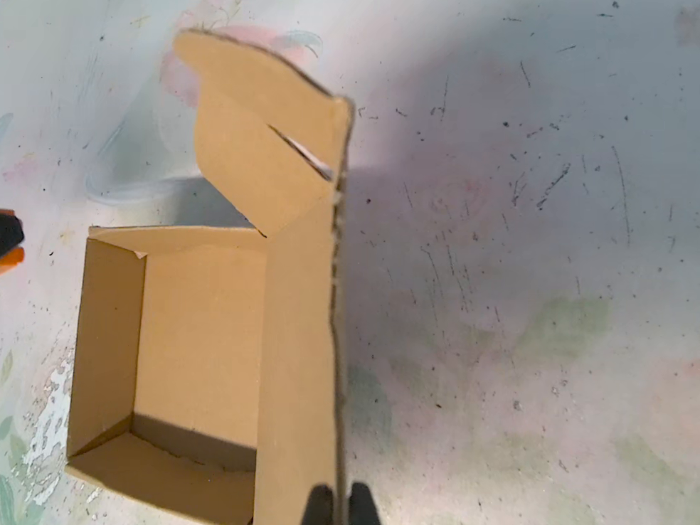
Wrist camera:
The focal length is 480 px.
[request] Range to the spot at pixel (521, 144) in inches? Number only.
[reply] 11.1
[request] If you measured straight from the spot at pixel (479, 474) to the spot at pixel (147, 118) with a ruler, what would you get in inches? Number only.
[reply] 15.5
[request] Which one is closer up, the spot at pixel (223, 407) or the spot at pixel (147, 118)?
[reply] spot at pixel (223, 407)
